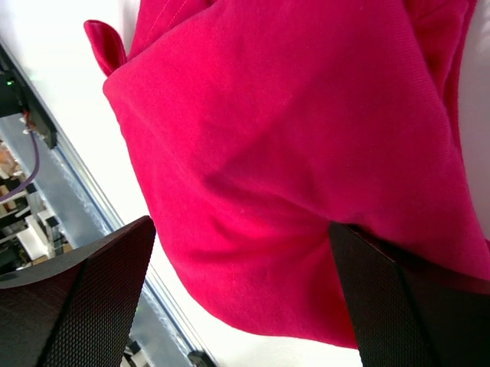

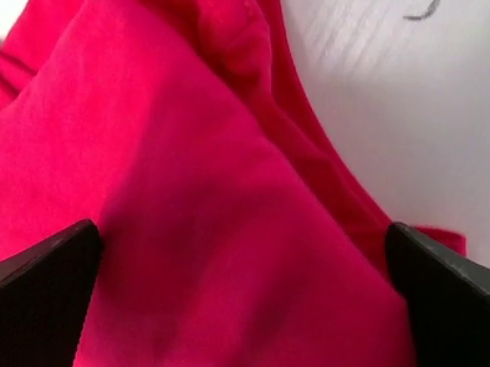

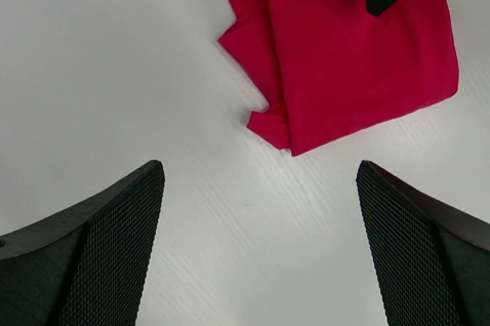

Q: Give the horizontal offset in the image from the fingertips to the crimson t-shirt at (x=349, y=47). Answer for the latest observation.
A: I'd say 8.0 centimeters right.
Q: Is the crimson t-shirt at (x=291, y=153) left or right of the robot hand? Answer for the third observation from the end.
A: It's right for the crimson t-shirt at (x=291, y=153).
